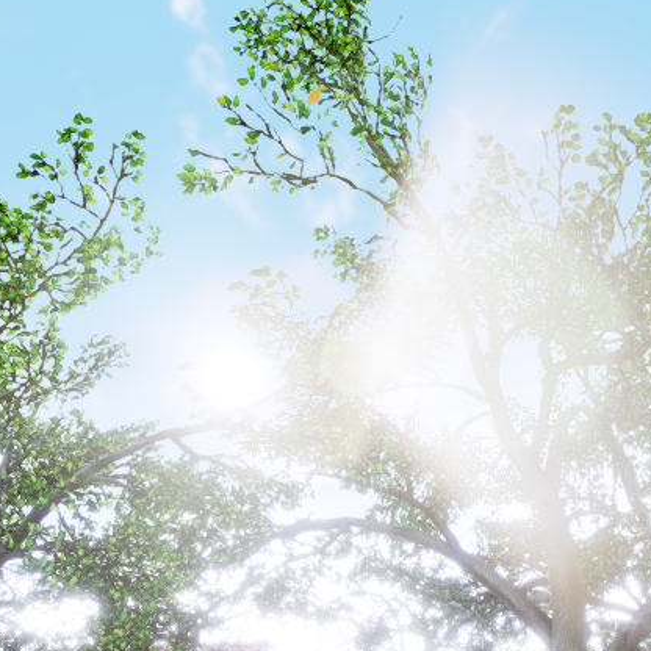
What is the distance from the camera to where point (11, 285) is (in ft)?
27.1

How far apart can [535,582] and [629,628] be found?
5.50ft

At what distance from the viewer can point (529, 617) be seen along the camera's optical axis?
602 cm

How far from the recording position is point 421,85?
5941 mm

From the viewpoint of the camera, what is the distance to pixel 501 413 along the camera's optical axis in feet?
27.4

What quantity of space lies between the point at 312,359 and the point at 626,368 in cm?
409

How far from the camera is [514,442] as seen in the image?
7.76 meters

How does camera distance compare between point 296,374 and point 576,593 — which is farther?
point 576,593

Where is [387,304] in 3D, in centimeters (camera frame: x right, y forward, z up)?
(138, 1062, 42)

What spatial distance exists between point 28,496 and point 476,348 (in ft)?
63.7

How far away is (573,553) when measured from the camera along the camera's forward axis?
6.14 meters

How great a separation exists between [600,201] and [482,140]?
1.84 meters

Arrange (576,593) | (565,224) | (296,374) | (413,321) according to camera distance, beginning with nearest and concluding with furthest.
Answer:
(296,374) → (576,593) → (565,224) → (413,321)

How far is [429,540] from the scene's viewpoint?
802 centimetres

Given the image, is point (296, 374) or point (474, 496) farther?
point (474, 496)

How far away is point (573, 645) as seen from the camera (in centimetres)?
538

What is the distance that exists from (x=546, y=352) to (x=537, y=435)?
1.27 metres

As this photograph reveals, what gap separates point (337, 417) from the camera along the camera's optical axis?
4.53 m

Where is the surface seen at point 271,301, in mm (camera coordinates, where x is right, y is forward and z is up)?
(-468, 4810, 209)

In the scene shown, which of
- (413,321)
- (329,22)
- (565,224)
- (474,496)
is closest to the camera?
(565,224)

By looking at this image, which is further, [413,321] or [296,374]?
[413,321]

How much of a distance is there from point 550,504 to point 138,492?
10485 mm

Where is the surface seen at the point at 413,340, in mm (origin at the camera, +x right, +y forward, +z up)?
(1718, 9295, -305)
